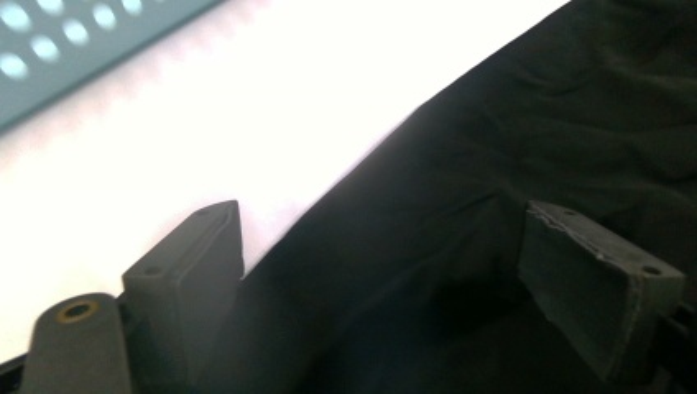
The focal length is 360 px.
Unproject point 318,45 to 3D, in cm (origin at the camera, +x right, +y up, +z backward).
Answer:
(-1.5, 7.7, -18.1)

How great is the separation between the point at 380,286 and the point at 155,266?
82 millimetres

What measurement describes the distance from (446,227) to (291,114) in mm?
83

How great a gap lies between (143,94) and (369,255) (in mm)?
136

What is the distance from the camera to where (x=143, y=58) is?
18.9cm

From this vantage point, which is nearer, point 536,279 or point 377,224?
point 536,279

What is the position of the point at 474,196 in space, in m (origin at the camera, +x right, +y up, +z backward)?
(0.056, 0.000, -0.159)

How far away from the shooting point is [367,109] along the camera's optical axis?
15.5 cm

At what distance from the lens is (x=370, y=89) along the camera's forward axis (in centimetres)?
16.1

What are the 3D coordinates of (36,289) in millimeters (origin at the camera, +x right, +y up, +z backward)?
(-111, -33, -127)

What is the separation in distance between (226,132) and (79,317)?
0.361 ft

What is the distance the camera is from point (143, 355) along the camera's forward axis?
63mm

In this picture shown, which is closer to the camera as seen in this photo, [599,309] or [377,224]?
[599,309]

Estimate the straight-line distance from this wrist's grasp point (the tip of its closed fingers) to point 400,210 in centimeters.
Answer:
4.2

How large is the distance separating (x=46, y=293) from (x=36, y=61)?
0.108 metres

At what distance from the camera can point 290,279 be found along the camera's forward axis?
0.129 meters

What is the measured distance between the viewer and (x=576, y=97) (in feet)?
0.603

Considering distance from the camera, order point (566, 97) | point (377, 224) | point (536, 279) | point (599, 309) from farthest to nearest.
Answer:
point (566, 97) > point (377, 224) > point (536, 279) > point (599, 309)

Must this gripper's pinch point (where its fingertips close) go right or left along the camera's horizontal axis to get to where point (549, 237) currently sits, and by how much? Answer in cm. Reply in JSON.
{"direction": "right", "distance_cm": 4.0}

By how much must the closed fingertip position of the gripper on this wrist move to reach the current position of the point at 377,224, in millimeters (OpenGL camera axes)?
(3, -5, -35)

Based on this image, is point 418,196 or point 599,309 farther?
point 418,196

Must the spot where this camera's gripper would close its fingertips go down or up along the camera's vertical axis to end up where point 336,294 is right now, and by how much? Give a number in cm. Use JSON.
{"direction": "down", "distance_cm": 2.8}

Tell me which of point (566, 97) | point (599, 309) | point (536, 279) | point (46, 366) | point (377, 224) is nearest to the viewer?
point (46, 366)

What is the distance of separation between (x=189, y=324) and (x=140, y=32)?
18.1 cm

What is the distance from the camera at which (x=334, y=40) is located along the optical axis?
0.182 metres

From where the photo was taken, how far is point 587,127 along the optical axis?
176 mm

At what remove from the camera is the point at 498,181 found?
16.3 centimetres
